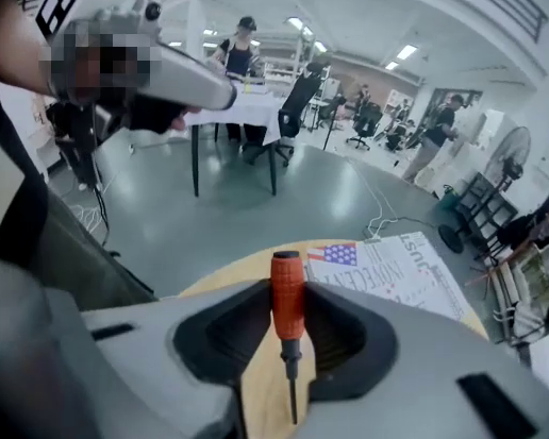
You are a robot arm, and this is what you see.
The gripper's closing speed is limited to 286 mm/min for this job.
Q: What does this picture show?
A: A gripper holds a screwdriver above a round wooden surface in a busy workshop-like room, with people, tables and office chairs in the background.
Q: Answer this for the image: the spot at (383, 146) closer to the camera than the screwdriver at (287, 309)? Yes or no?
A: No
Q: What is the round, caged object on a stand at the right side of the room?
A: It is an electric fan.
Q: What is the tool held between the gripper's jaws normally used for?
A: Turning screws
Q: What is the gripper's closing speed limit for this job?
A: The closing speed limit is 286 mm/min.
